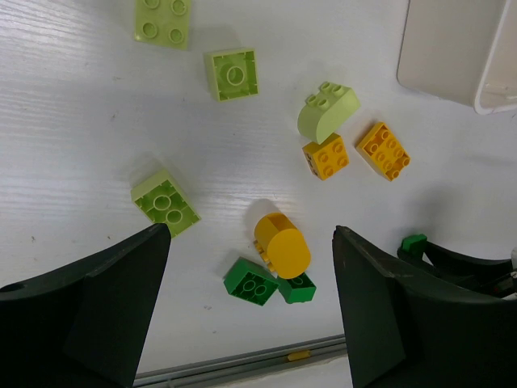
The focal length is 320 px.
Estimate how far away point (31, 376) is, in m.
0.069
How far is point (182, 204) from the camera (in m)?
0.247
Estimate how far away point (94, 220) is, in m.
0.246
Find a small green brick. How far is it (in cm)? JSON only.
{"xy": [248, 282], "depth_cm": 31.6}
